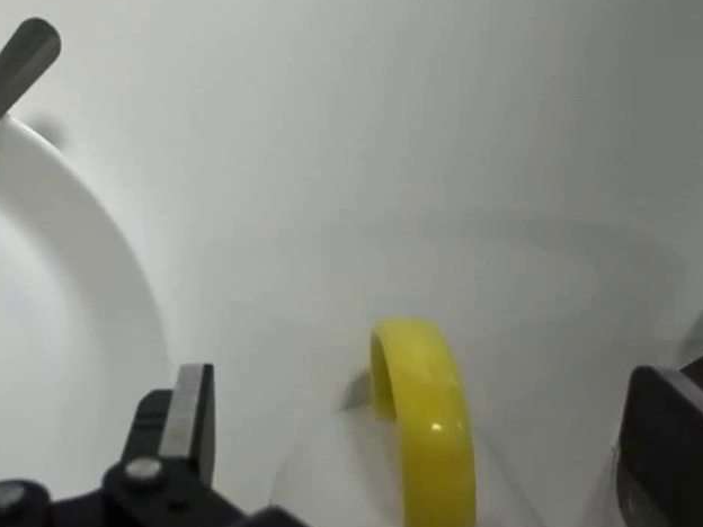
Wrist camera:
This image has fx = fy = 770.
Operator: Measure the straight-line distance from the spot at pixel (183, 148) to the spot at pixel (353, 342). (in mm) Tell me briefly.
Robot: Just about 79 mm.
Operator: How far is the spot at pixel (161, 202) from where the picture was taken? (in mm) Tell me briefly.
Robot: Looks like 229 mm.
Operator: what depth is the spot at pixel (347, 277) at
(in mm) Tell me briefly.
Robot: Estimated at 238 mm.
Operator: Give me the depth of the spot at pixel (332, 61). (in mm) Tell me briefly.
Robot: Approximately 227 mm.
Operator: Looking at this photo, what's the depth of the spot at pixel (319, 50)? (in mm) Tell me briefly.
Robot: Close to 226 mm.
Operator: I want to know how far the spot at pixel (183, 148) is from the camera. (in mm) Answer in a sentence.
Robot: I'd say 227 mm.
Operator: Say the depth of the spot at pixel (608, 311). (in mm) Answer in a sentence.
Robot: Its depth is about 247 mm.
